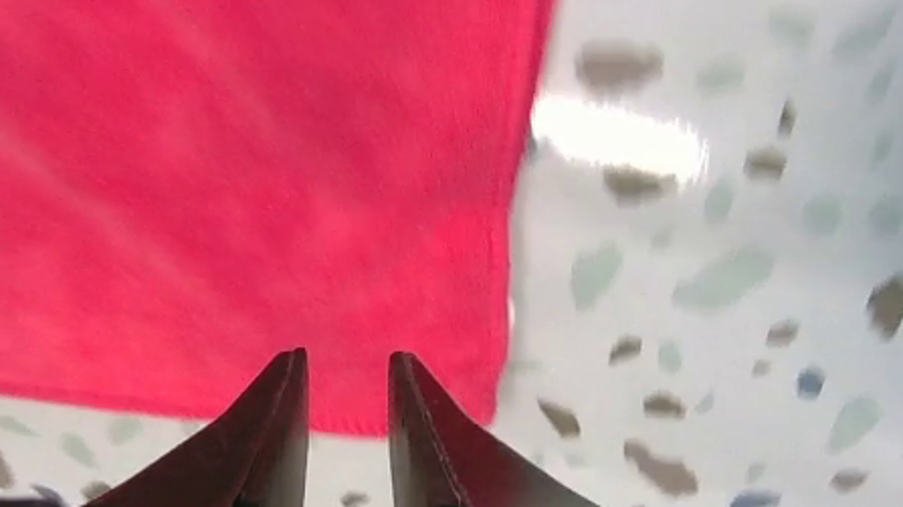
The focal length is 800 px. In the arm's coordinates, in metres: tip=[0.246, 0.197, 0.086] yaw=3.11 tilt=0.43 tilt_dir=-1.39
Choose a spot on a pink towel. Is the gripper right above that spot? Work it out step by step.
Pink towel: pixel (110, 91)
Where the gripper would land: (376, 217)
Error right in the picture ≈ -0.070 m
Error up in the picture ≈ 0.034 m
Picture right, in the arm's axes = (cos(yaw), sin(yaw)) = (cos(3.11), sin(3.11)) = (-1.000, 0.032)
Picture up, in the arm's axes = (-sin(yaw), cos(yaw)) = (-0.032, -1.000)
Move = error right * picture right + error up * picture up = -0.070 * (-1.000, 0.032) + 0.034 * (-0.032, -1.000) = (0.069, -0.036) m
Target = tip + move = (0.246, 0.197) + (0.069, -0.036) = (0.315, 0.161) m
Distance to move = sqrt(0.069^2 + (-0.036)^2) = 0.078 m
Lined up (within 0.02 m)? 0.078 >= 0.02, so no
